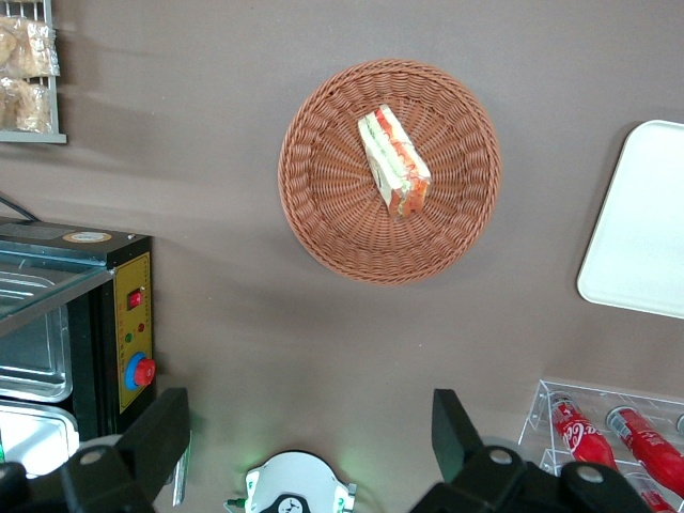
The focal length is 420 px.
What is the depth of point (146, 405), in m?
0.705
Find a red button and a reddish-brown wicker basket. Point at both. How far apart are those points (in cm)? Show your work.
Red button: at (135, 299), depth ≈ 61.5 cm
Reddish-brown wicker basket: at (321, 214), depth ≈ 60.2 cm
Offset across the image ≈ 30.5 cm
Depth offset = 61.5 − 60.2 = 1.3 cm
Total distance = √(offset across the image² + depth offset²) = √(30.5² + 1.3²) = 30.5 cm
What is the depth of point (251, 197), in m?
0.620
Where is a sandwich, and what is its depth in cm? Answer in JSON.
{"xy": [393, 160], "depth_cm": 49.0}
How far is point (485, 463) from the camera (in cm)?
10.2
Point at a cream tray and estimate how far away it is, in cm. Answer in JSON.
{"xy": [641, 224], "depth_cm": 59.1}
